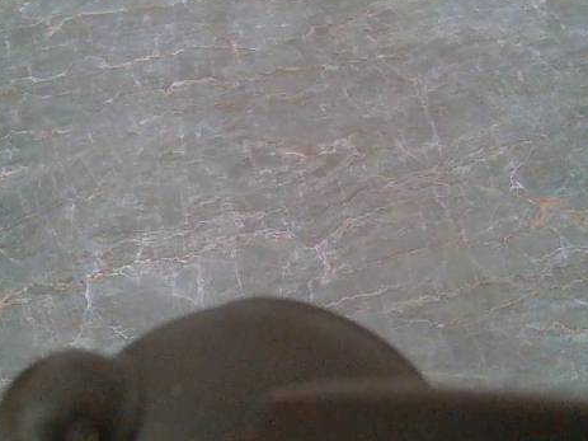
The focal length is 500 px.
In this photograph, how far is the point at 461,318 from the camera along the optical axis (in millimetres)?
293

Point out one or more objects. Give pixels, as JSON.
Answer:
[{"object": "dark brush", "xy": [250, 399]}]

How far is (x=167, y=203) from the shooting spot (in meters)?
0.335

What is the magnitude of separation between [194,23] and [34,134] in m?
0.165

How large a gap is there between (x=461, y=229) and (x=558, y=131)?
0.381 feet

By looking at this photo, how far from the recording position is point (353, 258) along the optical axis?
0.313 metres

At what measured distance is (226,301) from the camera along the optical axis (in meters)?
0.300

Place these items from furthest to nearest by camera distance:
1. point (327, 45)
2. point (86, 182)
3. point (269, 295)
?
point (327, 45) → point (86, 182) → point (269, 295)

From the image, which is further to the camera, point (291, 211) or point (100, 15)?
point (100, 15)

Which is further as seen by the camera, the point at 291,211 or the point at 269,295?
the point at 291,211

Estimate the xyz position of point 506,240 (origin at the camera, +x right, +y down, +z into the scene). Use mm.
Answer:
(134, 13, 318)

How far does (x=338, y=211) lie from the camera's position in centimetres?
33.0

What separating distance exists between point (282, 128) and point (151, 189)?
104 mm

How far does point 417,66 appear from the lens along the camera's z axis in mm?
396

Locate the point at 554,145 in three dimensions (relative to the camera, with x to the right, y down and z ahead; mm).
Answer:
(185, -54, 355)

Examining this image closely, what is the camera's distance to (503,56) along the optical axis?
15.77 inches

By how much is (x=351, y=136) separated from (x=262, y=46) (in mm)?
119

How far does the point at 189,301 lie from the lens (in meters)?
0.300
